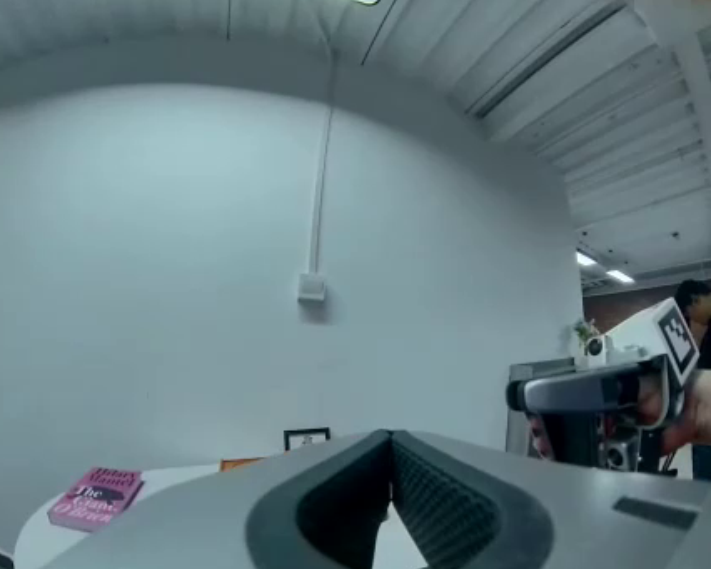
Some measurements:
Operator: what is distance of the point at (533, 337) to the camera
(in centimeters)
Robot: 120.9 cm
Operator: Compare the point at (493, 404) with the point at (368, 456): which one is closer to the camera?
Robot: The point at (368, 456)
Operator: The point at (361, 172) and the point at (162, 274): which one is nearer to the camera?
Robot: The point at (162, 274)
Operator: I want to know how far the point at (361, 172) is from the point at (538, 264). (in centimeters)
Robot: 118.9 cm
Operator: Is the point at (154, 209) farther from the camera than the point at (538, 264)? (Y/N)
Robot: N
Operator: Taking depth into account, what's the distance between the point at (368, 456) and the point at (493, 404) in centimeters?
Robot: 126.5 cm
